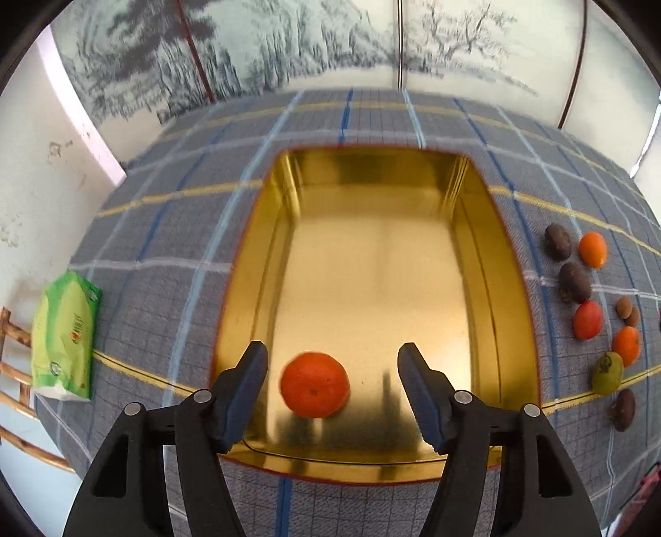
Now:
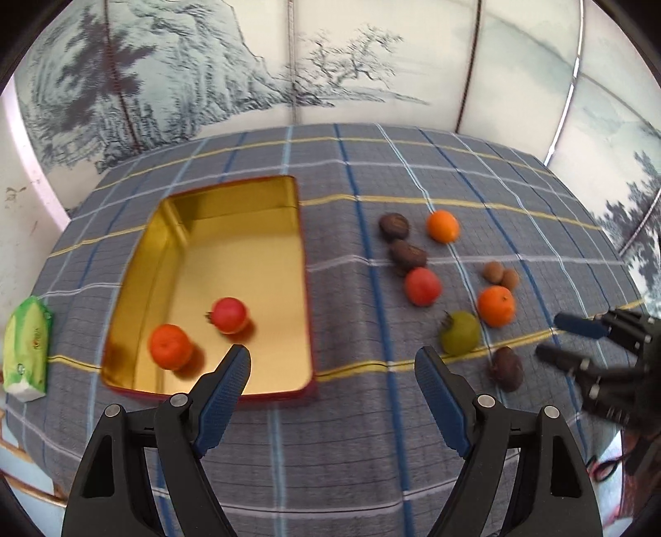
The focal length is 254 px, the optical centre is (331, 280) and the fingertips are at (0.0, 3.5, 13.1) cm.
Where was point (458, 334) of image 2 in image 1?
[611, 377]
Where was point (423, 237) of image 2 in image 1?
[576, 257]
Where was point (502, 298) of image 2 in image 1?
[635, 341]
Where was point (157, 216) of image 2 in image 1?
[272, 174]
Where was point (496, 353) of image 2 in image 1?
[620, 395]
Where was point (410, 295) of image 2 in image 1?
[578, 326]
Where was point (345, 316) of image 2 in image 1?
[533, 347]
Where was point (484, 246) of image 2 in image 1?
[614, 276]
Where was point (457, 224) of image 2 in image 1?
[606, 250]
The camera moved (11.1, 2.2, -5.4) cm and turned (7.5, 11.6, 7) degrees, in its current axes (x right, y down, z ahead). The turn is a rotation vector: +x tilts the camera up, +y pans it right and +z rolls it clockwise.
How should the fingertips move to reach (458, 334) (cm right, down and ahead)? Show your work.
In image 1: (611, 377)
Lens distortion: too large to triangulate
Estimated depth ≈ 18.0 cm
Right of the camera ≈ 10.0 cm
Down from the camera ≈ 4.3 cm
From the fingertips = (right, down, depth) - fingertips = (10.0, 4.3, 18.0) - (0.0, 3.5, 13.1) = (10.0, 0.8, 4.9) cm
Between the fingers? no
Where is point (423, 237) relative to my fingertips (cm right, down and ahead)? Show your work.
In image 1: (576, 257)
Lens distortion: too large to triangulate
Estimated depth ≈ 28.5 cm
Right of the camera ≈ 10.9 cm
Down from the camera ≈ -5.1 cm
From the fingertips = (right, down, depth) - fingertips = (10.9, -5.1, 28.5) - (0.0, 3.5, 13.1) = (10.9, -8.6, 15.4) cm
Between the fingers? no
